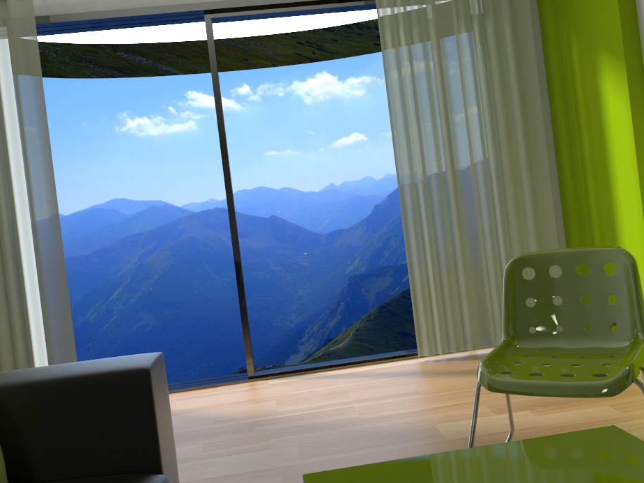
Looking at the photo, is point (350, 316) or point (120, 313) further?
point (350, 316)

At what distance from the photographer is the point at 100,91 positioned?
31.6ft

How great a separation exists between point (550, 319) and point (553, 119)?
2376mm

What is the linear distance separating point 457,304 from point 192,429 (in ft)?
6.13

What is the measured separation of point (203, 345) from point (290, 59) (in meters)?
4.91

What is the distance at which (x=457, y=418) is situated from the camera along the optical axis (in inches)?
112

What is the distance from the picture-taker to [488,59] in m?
4.07

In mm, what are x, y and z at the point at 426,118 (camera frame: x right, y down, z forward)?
(677, -802, 4006)

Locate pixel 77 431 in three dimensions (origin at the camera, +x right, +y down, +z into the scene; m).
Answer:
(-0.66, 0.51, 1.67)

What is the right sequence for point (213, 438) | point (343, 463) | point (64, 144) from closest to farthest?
point (343, 463)
point (213, 438)
point (64, 144)

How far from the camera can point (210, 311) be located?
33.1ft

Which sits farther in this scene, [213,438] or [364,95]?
[364,95]

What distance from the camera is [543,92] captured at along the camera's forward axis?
421 centimetres

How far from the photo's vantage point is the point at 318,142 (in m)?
10.2

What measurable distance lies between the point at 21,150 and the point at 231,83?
6.67 meters

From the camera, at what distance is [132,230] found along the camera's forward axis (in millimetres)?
9761

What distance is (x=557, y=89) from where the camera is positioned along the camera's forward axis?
408cm

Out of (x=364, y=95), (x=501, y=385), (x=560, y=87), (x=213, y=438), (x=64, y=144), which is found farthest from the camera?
(x=364, y=95)

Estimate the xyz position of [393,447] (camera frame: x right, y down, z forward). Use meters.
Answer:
(0.30, 0.85, 2.58)

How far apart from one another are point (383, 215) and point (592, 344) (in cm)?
807

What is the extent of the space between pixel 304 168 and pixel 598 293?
27.3 ft

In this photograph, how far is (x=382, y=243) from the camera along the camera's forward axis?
1019 cm

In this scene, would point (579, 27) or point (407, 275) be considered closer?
point (579, 27)
